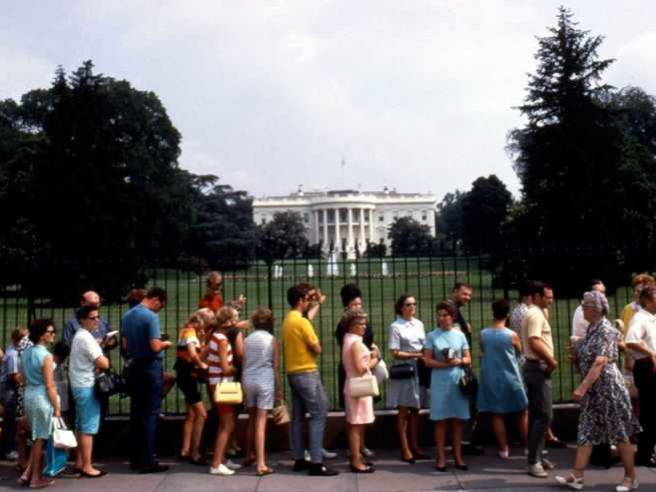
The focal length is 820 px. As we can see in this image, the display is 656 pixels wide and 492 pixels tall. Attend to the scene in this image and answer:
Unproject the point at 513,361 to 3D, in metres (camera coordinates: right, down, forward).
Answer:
(1.82, 1.13, 8.00)

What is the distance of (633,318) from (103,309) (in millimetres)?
18923

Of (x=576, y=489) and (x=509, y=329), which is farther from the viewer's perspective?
(x=509, y=329)

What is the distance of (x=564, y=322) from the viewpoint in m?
19.7

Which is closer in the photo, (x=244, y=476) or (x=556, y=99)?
(x=244, y=476)

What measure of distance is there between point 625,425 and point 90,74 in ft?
128

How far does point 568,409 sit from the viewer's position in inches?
347

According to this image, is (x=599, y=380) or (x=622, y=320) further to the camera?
(x=622, y=320)

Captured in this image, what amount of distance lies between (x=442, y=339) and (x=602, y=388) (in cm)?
161

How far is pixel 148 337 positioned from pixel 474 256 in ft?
13.4

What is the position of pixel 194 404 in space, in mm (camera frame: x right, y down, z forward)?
(-1324, 1573, 8134)

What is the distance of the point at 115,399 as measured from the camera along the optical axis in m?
11.9

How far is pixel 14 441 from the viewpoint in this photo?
28.8ft

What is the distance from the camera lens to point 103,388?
25.5 feet

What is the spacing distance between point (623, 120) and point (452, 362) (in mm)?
51990

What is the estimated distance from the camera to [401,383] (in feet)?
26.8

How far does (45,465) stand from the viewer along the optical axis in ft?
25.7

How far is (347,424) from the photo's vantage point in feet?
26.5

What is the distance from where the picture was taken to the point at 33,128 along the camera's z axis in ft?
192

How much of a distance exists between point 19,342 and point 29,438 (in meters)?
1.01

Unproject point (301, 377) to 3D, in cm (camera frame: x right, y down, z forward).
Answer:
(-24, 123, 764)

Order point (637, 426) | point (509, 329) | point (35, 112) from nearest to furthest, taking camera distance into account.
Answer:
1. point (637, 426)
2. point (509, 329)
3. point (35, 112)

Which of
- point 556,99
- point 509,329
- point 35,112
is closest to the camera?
point 509,329
